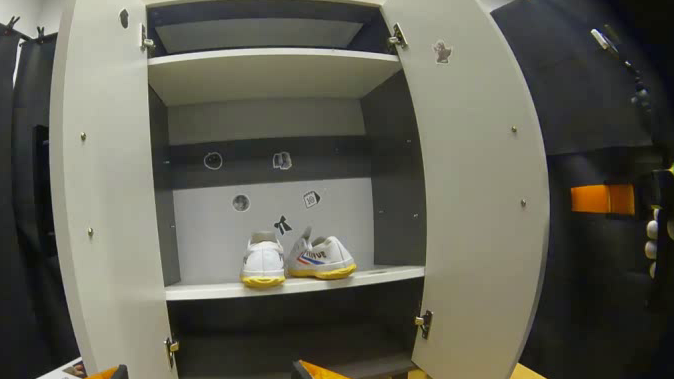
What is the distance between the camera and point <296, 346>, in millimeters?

That's 637 mm.

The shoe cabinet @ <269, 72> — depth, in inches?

22.3 in.

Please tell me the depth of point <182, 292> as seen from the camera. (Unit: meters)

Somewhere near 0.436 m.

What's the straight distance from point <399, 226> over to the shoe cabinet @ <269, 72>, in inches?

They're about 16.9 in apart.

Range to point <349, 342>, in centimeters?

Around 66.0 cm.

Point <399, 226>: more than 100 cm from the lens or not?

No

